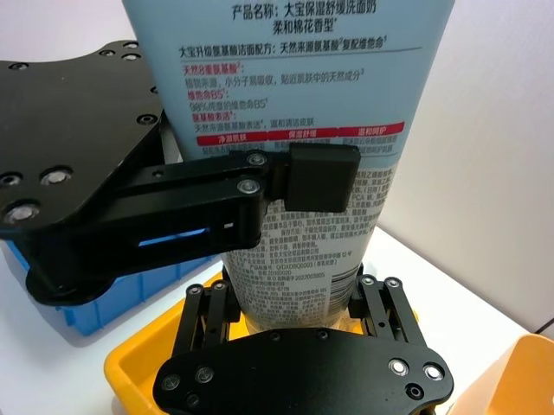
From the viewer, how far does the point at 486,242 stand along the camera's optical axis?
1.527 ft

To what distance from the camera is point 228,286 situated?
152 millimetres

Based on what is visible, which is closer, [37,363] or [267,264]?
[267,264]

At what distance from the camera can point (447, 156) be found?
45.3cm

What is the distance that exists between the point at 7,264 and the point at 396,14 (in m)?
0.44

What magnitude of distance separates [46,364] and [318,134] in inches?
13.52

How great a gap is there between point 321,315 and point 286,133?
3.51 inches

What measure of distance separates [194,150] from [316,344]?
0.249 feet

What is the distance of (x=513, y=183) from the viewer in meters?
0.41

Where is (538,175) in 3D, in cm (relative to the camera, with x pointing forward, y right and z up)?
(39.5, 30.5, 3.7)

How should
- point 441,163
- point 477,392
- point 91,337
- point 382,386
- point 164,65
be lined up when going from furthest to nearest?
point 441,163 > point 91,337 > point 477,392 > point 382,386 > point 164,65

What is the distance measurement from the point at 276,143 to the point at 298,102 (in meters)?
0.01

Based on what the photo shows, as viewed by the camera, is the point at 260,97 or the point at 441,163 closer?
the point at 260,97

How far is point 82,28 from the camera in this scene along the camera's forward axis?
680 millimetres

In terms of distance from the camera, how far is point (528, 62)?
1.177 ft

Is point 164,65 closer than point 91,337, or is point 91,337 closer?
point 164,65

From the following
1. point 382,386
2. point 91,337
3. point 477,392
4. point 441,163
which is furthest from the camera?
point 441,163

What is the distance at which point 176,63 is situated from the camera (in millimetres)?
72

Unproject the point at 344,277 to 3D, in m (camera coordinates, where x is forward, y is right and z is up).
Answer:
(0.131, 0.025, -0.027)

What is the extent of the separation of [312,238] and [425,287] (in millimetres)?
424

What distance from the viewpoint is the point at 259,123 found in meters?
0.08

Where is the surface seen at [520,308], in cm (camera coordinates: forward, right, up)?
(47.0, 33.8, -14.2)

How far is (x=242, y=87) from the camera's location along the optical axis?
76 millimetres
